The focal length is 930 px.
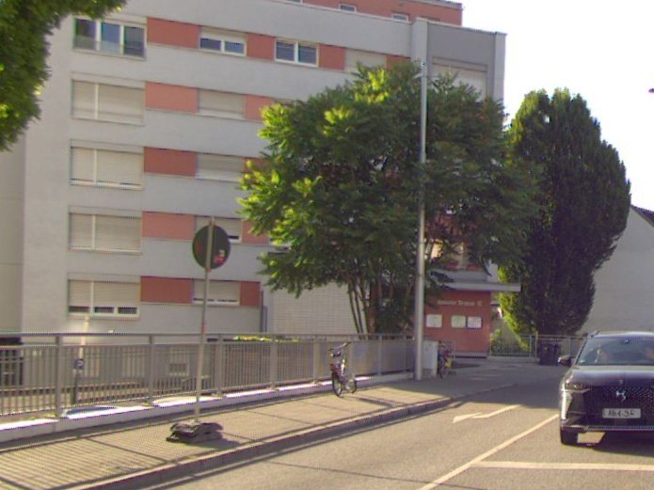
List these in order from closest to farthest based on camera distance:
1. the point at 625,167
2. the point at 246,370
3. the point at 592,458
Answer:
the point at 592,458 < the point at 246,370 < the point at 625,167

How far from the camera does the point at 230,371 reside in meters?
18.3

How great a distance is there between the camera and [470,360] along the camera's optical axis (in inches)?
1516

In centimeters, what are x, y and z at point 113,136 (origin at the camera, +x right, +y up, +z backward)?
(-890, 436, -4379)

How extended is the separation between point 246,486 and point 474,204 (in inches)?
824

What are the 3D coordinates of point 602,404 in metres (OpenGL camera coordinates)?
(3.73, -2.08, -12.19)

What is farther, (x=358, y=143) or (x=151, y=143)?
(x=151, y=143)

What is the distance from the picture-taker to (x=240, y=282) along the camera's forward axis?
146ft

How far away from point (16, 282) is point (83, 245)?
4.01 meters

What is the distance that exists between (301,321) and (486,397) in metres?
21.2

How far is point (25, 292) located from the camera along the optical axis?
4272 centimetres

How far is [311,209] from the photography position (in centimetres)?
2718

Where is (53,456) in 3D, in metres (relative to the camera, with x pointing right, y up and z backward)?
(-3.07, -2.37, -11.43)

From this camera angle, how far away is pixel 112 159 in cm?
4394

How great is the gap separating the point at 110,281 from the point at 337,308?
9.77 m

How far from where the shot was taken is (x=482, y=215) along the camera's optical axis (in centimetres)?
2786

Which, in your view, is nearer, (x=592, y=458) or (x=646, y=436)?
(x=592, y=458)

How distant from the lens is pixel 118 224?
43823 mm

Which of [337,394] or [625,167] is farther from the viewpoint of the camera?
[625,167]

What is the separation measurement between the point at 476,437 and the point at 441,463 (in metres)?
2.87

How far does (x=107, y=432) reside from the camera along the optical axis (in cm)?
1356

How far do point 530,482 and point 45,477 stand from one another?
4.94 meters

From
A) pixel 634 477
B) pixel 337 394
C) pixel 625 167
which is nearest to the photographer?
pixel 634 477
